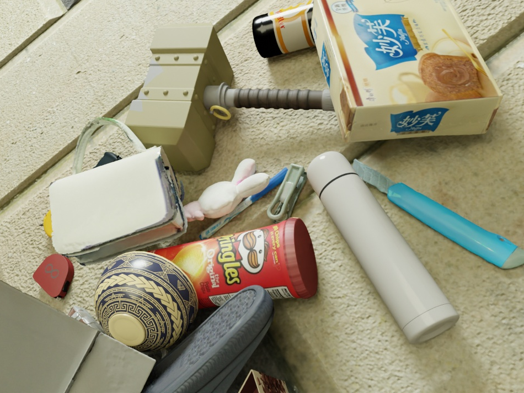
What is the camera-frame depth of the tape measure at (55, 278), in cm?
71.8
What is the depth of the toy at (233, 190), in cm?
63.4
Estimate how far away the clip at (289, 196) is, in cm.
61.1
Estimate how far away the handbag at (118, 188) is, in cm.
61.7
